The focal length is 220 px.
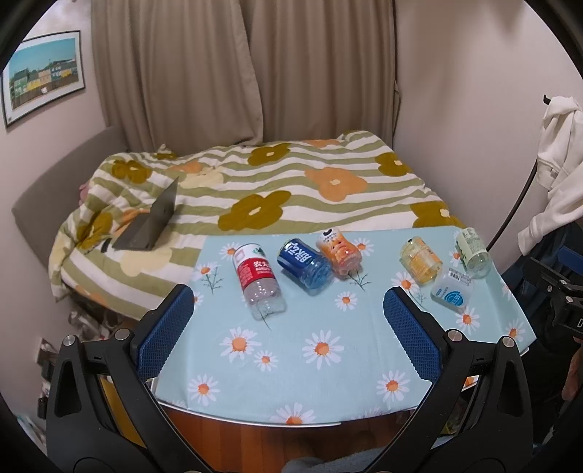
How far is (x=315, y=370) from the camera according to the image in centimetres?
28.7

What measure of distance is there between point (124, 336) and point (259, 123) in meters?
1.48

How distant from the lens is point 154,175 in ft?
3.42

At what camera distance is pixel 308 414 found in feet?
0.75

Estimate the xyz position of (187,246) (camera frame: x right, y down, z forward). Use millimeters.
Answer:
(-386, 88, 775)

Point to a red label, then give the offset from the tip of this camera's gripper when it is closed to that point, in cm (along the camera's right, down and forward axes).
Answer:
(255, 275), offset (-5.8, 5.4, 23.3)

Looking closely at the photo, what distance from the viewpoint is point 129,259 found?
0.72m

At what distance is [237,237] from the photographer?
0.53m

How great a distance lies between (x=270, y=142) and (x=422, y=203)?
42.63 inches

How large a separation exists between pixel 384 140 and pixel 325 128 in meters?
0.47

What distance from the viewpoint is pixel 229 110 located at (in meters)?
1.36

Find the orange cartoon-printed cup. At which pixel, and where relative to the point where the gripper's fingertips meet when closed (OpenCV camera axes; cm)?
[339, 253], offset (9.0, 2.1, 27.1)

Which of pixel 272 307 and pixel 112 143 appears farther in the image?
pixel 112 143

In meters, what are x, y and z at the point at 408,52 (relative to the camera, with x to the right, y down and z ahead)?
(0.759, -1.095, 0.975)

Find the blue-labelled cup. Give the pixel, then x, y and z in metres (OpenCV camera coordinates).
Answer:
(304, 266), at (0.025, 0.075, 0.380)

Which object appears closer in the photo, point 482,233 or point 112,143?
point 482,233

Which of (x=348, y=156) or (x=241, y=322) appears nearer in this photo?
(x=241, y=322)

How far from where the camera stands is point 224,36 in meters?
1.01

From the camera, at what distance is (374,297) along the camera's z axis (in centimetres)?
38.0

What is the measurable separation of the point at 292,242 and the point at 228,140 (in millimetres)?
1326

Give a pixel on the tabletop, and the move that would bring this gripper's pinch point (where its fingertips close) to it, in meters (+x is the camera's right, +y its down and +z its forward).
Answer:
(328, 378), offset (0.057, 0.200, 0.143)
